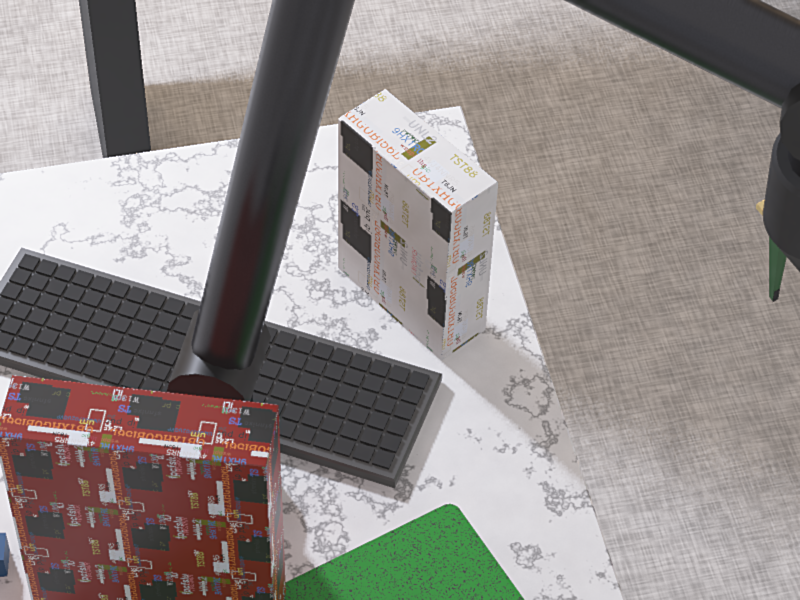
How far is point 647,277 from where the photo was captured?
10.055 ft

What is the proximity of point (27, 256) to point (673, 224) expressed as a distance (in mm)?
1345

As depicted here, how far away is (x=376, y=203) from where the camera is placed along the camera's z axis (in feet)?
6.28

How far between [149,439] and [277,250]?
0.564 feet

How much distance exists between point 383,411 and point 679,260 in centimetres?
125.0

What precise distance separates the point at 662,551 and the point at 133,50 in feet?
3.16

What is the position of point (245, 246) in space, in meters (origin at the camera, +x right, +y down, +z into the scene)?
(-0.115, -0.040, 1.560)

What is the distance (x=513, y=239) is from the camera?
3.10 metres

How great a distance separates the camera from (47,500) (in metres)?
1.64

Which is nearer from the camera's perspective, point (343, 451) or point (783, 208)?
point (783, 208)

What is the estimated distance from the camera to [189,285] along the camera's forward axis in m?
2.03

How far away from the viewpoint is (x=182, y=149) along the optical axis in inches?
84.39

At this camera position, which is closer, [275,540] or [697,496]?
[275,540]

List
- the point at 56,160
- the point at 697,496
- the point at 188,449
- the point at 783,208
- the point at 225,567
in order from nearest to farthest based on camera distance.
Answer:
the point at 783,208 → the point at 188,449 → the point at 225,567 → the point at 697,496 → the point at 56,160

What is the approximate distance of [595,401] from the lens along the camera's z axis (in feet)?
9.59

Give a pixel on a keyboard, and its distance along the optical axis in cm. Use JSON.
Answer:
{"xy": [143, 341], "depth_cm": 197.1}

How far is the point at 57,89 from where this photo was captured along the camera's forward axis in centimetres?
327.7

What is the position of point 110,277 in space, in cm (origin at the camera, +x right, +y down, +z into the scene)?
(-27.8, -2.2, 201.8)
